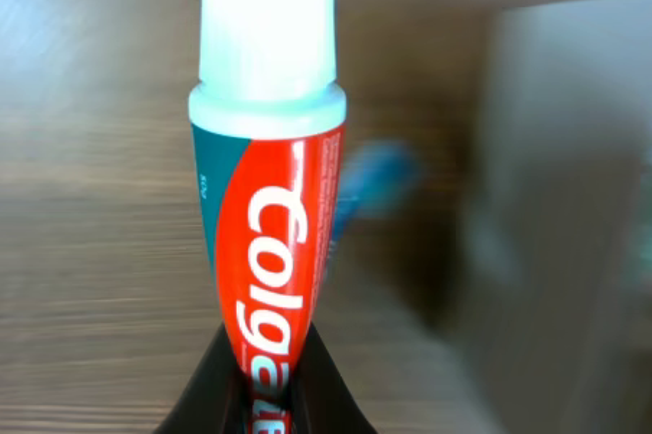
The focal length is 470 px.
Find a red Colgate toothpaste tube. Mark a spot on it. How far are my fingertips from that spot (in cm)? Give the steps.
Where the fingertips would meet: pixel (268, 340), depth ≈ 9.5 cm
Red Colgate toothpaste tube: pixel (266, 101), depth ≈ 6.0 cm
Ahead = object depth - fingertip depth = 6.0 - 9.5 = -3.5 cm
Right of the fingertips ≈ 0.0 cm
Down from the fingertips ≈ -4.3 cm
Total distance = sqrt(ahead^2 + right^2 + down^2) = sqrt((-3.5)^2 + 0.0^2 + (-4.3)^2) = 5.5 cm
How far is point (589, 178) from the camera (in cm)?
25.9
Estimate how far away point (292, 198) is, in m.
0.06
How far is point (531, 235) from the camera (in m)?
0.27
